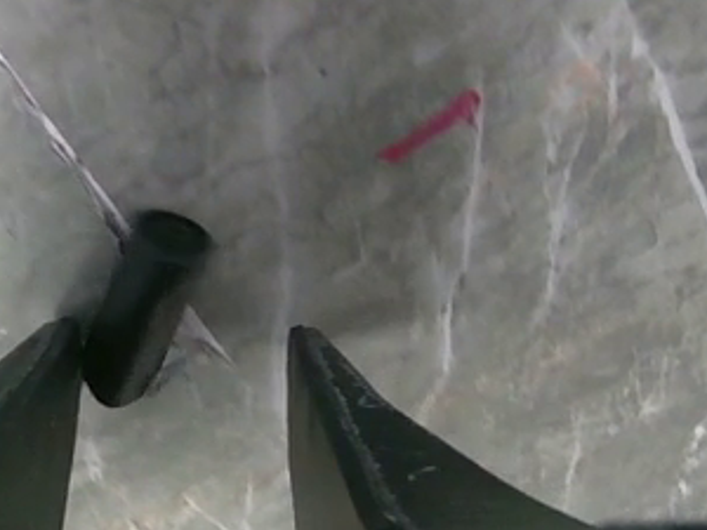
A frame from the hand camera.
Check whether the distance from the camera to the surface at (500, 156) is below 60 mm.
no
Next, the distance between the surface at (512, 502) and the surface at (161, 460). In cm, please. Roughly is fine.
The distance is about 10 cm.
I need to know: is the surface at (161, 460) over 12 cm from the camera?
yes
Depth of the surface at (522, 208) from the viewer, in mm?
I'd say 149 mm.
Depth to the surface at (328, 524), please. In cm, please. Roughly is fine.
About 9 cm from the camera.
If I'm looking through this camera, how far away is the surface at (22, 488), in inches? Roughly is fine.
I'd estimate 4 in.
